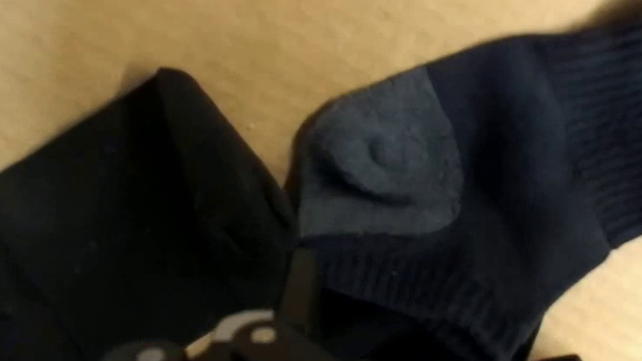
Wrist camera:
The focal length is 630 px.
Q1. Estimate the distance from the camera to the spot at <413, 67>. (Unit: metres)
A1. 0.202

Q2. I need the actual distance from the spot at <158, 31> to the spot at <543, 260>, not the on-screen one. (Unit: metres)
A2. 0.142

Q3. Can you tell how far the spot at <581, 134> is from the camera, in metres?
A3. 0.194

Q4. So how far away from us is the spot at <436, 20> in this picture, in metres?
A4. 0.199

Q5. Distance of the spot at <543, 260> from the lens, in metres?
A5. 0.197

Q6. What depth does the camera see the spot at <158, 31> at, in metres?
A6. 0.208

